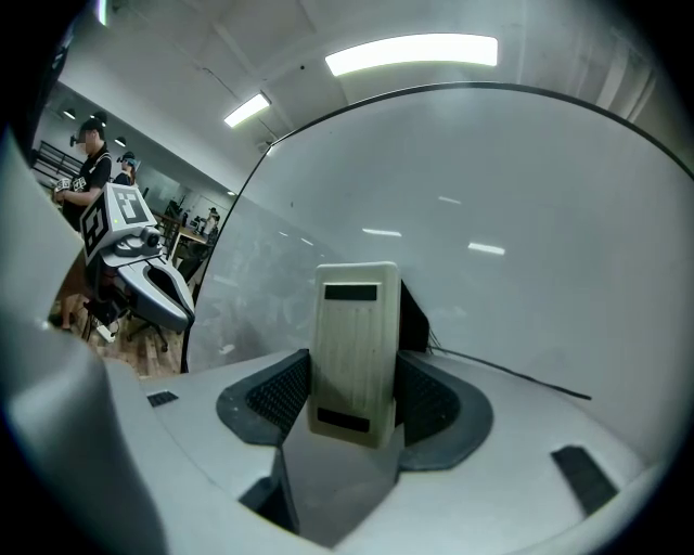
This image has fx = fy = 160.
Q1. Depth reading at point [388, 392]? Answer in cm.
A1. 7.6

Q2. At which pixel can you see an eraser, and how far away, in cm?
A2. [352, 336], 8.4 cm

